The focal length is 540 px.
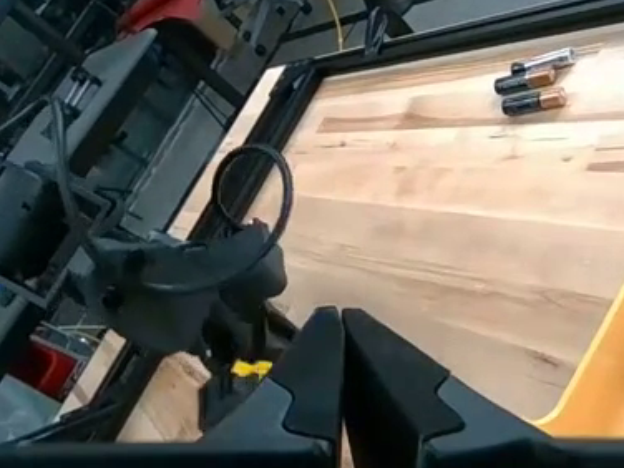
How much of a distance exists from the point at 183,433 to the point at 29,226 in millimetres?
302

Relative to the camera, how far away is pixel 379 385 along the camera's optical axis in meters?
0.07

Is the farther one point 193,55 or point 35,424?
point 193,55

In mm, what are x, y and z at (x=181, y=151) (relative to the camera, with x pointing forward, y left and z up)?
(3477, 846, 533)

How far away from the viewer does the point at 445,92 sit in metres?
0.54

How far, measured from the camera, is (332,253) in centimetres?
52.8

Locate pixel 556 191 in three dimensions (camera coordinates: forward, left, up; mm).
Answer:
(392, -176, 30)

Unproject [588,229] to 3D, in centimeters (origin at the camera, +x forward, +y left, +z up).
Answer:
(36.0, -18.2, 0.3)

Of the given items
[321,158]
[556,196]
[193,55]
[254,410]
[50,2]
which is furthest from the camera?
[50,2]

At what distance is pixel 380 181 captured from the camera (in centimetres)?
53.5

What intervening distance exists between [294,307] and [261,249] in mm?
183

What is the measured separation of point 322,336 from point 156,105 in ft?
13.24

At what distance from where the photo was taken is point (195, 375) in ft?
1.89

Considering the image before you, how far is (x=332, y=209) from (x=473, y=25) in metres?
0.23

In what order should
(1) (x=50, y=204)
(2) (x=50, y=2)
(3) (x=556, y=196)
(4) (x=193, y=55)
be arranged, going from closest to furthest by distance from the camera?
(1) (x=50, y=204), (3) (x=556, y=196), (4) (x=193, y=55), (2) (x=50, y=2)

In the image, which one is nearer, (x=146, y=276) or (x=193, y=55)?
(x=146, y=276)

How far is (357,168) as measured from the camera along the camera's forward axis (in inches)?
22.55

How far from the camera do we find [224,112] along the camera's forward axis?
326.4 centimetres

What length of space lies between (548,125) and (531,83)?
47 mm

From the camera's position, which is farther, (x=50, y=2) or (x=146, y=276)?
(x=50, y=2)

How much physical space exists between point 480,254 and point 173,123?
3.70 meters

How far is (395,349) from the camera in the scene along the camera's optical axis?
84mm

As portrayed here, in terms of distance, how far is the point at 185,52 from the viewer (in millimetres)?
2560
